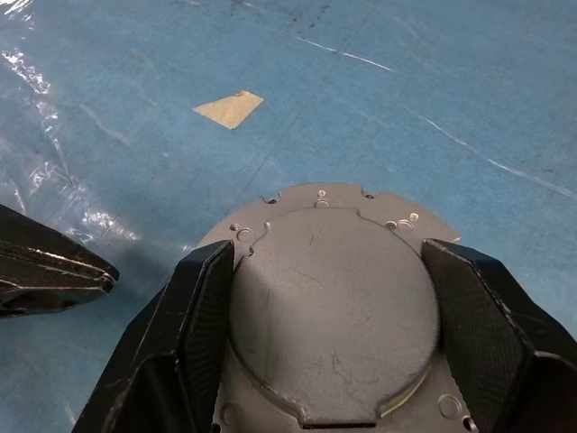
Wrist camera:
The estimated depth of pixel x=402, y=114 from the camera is 170 mm.
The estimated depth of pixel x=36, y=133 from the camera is 200 mm.
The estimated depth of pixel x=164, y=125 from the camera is 188 mm.
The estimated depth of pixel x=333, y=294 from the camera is 89 mm.
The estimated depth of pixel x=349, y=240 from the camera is 99 mm.
